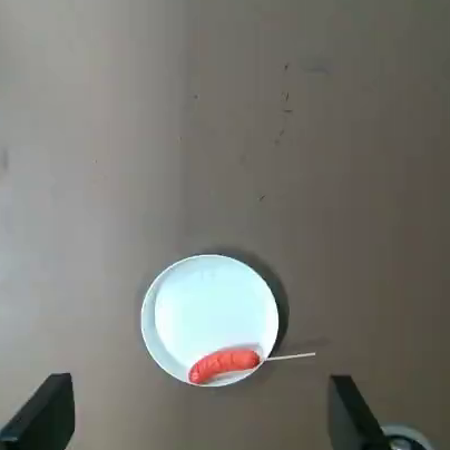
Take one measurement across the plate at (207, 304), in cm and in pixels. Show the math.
Real size ≈ 18.3 cm
Edges: (144, 339), (271, 290)
Apparent size = √((271 − 144)² + (339 − 290)²) = 136 px
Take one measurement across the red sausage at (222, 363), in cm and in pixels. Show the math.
Real size ≈ 9.3 cm
Edges: (190, 373), (256, 353)
Apparent size = √((256 − 190)² + (373 − 353)²) = 69 px
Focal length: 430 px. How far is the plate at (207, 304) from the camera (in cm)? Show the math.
Depth = focal length × real size / apparent size = 430 × 18.3 / 136 = 57.9 cm
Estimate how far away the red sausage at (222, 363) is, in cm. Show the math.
Depth = focal length × real size / apparent size = 430 × 9.3 / 69 = 58.0 cm
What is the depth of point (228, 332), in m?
0.590
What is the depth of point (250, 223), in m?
0.577
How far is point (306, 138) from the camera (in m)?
0.563
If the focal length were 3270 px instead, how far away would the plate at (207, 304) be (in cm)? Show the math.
Depth = focal length × real size / apparent size = 3270 × 18.3 / 136 = 440.0 cm
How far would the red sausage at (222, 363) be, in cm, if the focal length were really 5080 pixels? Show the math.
Depth = focal length × real size / apparent size = 5080 × 9.3 / 69 = 684.7 cm
